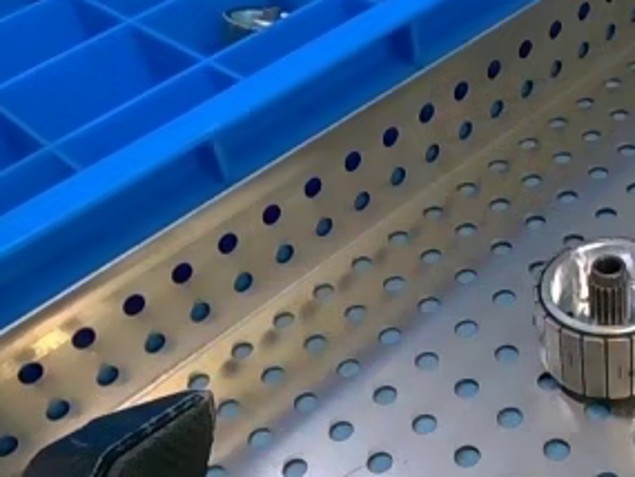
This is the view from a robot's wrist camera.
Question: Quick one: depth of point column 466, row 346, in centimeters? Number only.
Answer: 23

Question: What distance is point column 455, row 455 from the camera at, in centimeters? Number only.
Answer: 20

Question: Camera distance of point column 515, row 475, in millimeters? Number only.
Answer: 194

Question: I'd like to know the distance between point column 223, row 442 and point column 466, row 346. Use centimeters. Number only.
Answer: 7

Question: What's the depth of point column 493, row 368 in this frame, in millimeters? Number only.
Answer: 220

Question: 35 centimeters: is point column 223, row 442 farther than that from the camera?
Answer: Nope

